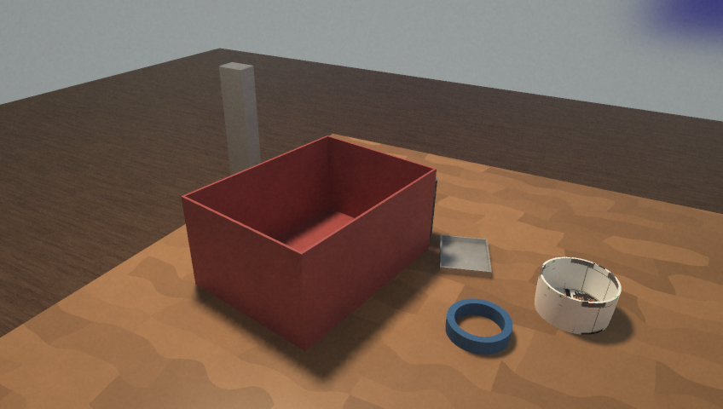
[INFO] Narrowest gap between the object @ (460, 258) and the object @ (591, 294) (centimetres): 8.2
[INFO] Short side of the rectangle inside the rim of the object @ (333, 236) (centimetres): 24.8
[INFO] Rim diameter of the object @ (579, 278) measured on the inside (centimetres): 11.4
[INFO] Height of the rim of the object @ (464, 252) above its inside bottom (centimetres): 1.1
